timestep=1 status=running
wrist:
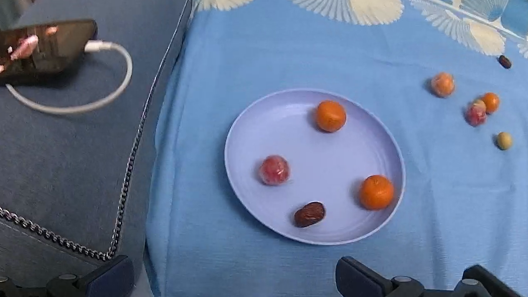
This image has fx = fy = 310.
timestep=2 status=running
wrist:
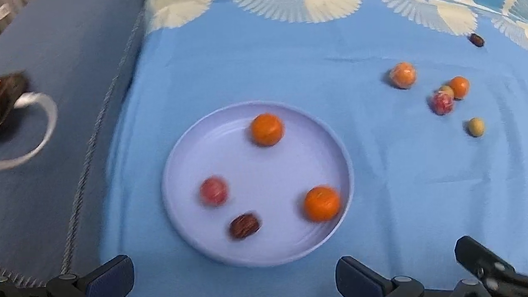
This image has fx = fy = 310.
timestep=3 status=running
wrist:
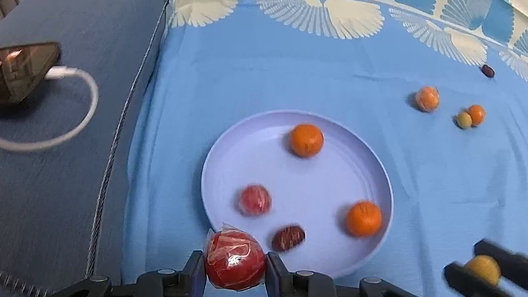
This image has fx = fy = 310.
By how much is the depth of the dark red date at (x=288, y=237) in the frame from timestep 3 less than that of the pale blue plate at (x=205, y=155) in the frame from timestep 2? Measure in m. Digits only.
0.079
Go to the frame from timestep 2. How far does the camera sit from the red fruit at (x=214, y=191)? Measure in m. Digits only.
0.316
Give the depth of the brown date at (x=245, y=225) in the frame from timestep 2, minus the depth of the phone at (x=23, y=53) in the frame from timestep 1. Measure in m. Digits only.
0.094
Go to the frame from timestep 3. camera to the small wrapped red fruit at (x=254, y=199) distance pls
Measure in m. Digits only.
0.294
